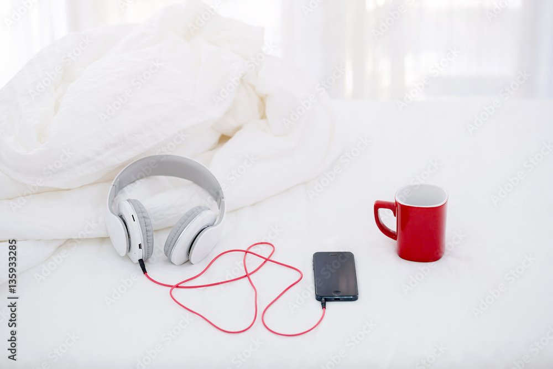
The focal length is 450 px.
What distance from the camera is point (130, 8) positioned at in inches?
91.0

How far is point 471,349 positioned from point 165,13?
1072 mm

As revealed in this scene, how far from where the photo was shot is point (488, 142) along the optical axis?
1262 mm

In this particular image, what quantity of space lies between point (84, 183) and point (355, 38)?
1.81 meters

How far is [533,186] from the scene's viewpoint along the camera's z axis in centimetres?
104

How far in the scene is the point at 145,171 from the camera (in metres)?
0.94

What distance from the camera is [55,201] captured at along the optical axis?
896 mm

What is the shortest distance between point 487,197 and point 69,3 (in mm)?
2168

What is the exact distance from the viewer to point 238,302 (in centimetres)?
74

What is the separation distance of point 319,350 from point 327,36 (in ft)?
6.58

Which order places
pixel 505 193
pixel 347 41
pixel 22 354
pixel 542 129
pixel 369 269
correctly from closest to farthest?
pixel 22 354
pixel 369 269
pixel 505 193
pixel 542 129
pixel 347 41

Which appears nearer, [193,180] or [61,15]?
[193,180]

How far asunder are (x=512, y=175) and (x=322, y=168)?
460 mm

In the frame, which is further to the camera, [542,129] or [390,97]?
[390,97]

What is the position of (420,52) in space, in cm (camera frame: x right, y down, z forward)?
(76, -70, 237)

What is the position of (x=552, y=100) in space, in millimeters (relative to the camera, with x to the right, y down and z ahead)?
(912, -276, 1479)

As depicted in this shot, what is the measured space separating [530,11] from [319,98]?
5.48 ft

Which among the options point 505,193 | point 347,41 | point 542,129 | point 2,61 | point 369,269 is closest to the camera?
point 369,269

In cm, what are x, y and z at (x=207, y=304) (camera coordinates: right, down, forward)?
(-11, 20, 74)

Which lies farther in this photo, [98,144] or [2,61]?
[2,61]

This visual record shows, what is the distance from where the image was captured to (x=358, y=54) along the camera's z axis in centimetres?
239

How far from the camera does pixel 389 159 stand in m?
1.22

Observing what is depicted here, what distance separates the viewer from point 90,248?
0.88m
